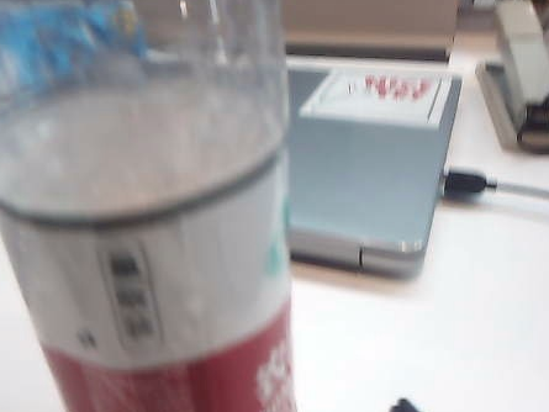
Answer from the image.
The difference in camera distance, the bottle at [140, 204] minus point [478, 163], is -264 mm.
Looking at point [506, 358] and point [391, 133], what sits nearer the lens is point [506, 358].
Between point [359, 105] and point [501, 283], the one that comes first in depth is point [501, 283].
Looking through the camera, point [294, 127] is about 362 mm away.
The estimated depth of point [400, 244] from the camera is 253 mm.
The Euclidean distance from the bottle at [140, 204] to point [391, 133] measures 276 mm.
